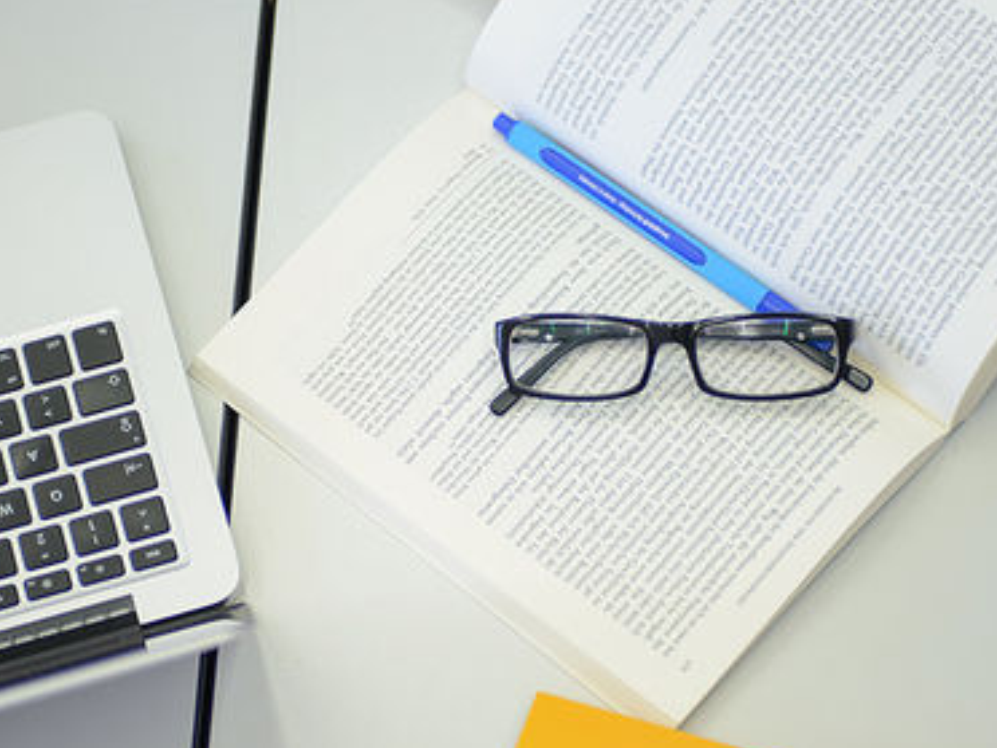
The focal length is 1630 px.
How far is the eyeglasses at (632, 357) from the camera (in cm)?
80.3
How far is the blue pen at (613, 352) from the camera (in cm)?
82.1
